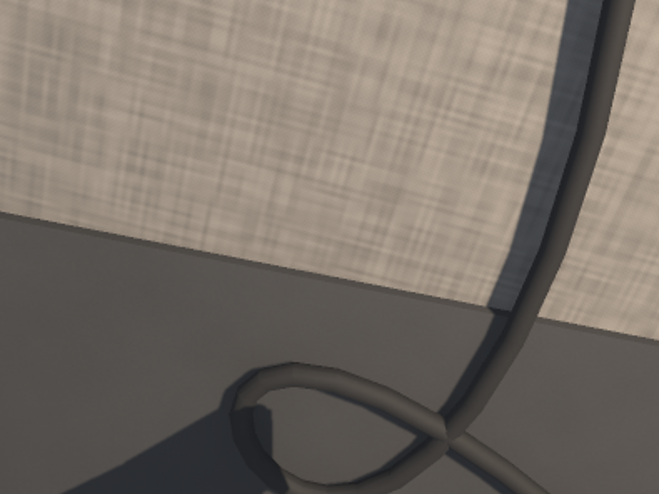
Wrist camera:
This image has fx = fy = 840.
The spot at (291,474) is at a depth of 0.220 m.
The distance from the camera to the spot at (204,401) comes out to 0.212 m.
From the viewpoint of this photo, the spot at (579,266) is 0.186 m away.
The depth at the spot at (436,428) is 0.203 m.
